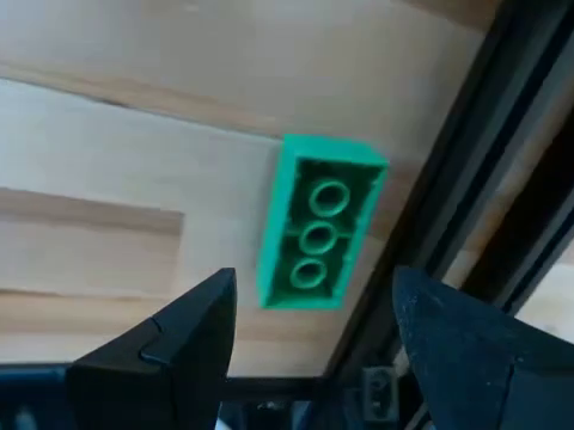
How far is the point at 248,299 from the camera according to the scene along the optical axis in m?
0.173

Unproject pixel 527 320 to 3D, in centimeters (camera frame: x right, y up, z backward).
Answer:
(14.1, -6.2, -22.7)

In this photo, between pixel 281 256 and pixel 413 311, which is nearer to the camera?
pixel 413 311

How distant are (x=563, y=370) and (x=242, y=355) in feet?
0.528

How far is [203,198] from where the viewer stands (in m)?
0.142

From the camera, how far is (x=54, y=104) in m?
0.116

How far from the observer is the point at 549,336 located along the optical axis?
0.218 feet

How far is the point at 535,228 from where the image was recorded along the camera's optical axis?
173 millimetres

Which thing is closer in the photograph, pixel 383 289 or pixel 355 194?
pixel 355 194

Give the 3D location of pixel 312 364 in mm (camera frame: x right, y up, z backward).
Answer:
(14, -80, -207)

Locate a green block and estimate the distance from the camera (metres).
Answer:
[317,223], 0.132 metres

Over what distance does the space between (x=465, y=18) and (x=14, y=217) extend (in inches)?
6.55

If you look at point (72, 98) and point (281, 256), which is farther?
point (281, 256)

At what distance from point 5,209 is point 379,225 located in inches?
5.52

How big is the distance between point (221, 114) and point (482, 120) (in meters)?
0.093

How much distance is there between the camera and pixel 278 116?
0.132 m

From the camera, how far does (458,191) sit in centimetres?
14.7

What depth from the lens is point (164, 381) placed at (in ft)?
0.188
